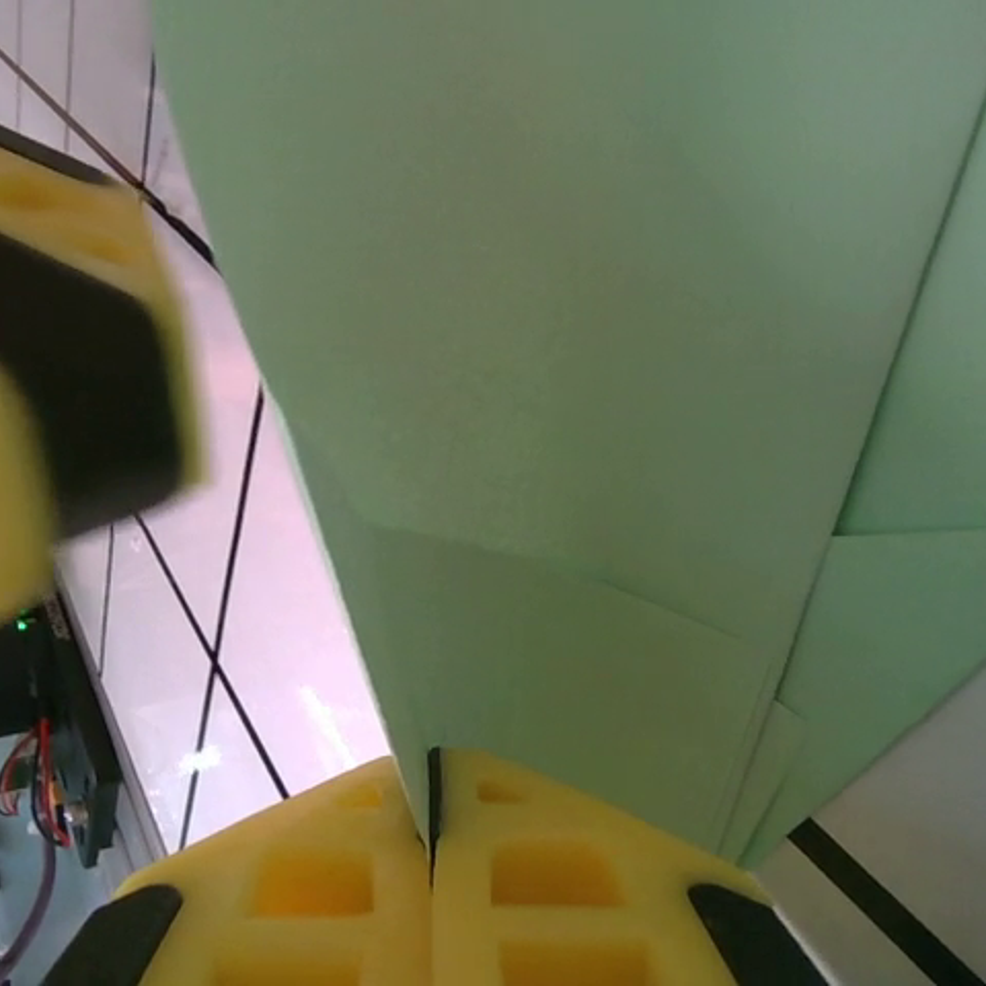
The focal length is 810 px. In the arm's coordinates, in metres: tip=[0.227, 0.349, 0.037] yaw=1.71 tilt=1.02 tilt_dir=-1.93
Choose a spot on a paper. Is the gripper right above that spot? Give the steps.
Paper: at (621, 309)
Where the gripper would land: (598, 750)
Offset right in the image: about 0.014 m
Offset up in the image: about 0.056 m
Image right, in the arm's axes = (cos(yaw), sin(yaw)) = (cos(1.71), sin(1.71)) = (-0.139, 0.990)
Image up, in the arm's axes = (-sin(yaw), cos(yaw)) = (-0.990, -0.139)
Move = offset right * image right + offset up * image up = 0.014 * (-0.139, 0.990) + 0.056 * (-0.990, -0.139) = (-0.057, 0.006) m
Target = tip + move = (0.227, 0.349) + (-0.057, 0.006) = (0.170, 0.355) m
Distance to move = sqrt((-0.057)^2 + 0.006^2) = 0.057 m
Lined up (within 0.02 m)? 0.057 >= 0.02, so no
